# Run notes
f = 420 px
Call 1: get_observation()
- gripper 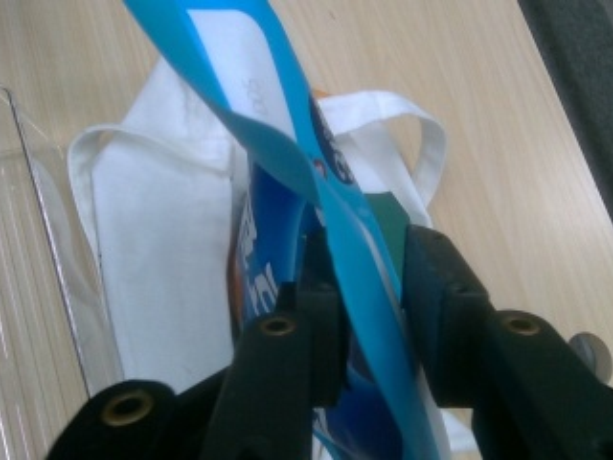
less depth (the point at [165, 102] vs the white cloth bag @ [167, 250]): The white cloth bag @ [167, 250]
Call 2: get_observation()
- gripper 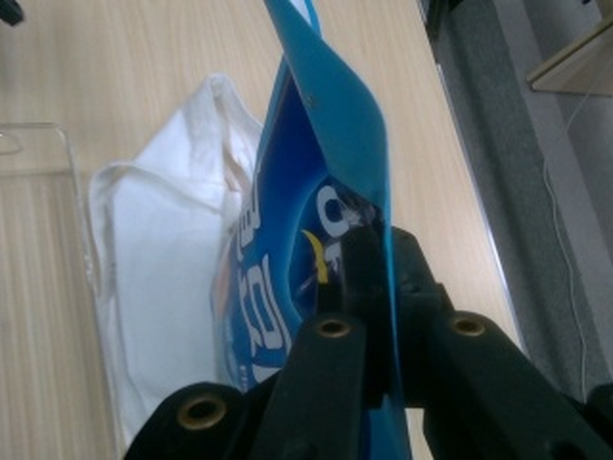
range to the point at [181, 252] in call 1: 240 millimeters
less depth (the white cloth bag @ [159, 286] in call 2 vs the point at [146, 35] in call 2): The white cloth bag @ [159, 286] in call 2
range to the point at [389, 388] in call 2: 80 millimeters
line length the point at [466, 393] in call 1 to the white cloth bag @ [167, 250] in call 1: 200 millimeters
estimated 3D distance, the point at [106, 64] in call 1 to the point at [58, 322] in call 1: 198 millimeters
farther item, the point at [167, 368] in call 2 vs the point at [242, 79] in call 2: The point at [242, 79] in call 2
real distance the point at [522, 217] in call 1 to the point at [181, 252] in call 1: 282 millimeters
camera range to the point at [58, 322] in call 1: 284 millimeters
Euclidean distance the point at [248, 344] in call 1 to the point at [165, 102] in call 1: 268 millimeters
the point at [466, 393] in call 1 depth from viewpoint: 76 millimeters
